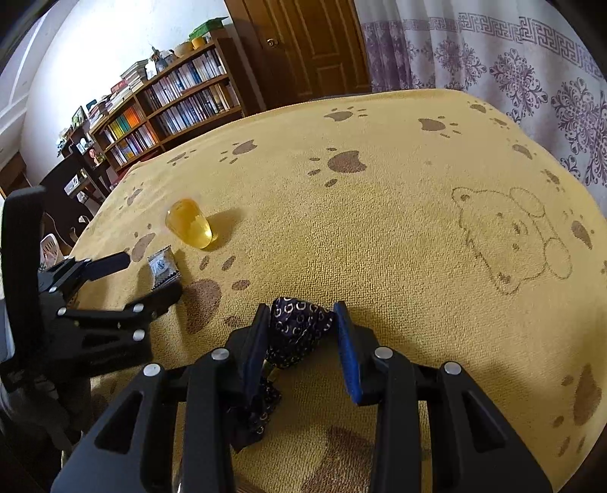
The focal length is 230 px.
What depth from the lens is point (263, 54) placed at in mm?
1152

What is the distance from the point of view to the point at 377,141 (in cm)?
23.0

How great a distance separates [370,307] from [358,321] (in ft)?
0.035

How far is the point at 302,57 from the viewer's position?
3.804 ft

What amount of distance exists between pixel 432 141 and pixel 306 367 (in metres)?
0.248

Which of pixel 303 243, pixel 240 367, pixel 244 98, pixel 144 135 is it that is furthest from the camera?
pixel 144 135

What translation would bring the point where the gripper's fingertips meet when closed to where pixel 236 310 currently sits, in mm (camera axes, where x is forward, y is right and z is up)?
(17, -44, -3)

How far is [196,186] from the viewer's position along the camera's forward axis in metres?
0.276

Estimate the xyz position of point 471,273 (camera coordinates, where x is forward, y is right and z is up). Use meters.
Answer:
(0.115, 0.104, -0.014)

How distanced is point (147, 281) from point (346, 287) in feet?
0.604

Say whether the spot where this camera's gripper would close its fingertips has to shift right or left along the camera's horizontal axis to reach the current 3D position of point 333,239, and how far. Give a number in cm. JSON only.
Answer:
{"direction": "right", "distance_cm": 2.1}

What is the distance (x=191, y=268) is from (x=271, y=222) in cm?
7.9

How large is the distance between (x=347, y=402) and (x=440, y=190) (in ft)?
0.548

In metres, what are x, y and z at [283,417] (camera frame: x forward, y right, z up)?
(0.097, -0.009, -0.086)

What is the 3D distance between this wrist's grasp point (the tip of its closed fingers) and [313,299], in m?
0.012

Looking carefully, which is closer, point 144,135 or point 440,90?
point 440,90

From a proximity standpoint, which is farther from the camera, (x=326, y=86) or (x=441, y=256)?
(x=326, y=86)

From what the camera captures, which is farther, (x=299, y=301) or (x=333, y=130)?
(x=333, y=130)

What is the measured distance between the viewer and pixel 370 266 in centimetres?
14.0

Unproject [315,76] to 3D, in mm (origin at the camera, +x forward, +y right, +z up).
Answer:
(1264, 91, 1173)

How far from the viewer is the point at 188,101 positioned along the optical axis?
1295mm

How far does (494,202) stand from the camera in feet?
0.455

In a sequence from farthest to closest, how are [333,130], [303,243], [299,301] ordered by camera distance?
1. [333,130]
2. [303,243]
3. [299,301]

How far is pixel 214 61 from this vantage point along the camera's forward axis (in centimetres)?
106.1

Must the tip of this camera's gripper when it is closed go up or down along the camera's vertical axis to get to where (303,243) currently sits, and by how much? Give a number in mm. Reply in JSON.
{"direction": "up", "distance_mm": 41}

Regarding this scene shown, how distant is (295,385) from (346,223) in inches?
4.47

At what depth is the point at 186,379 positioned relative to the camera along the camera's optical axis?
6.8 cm
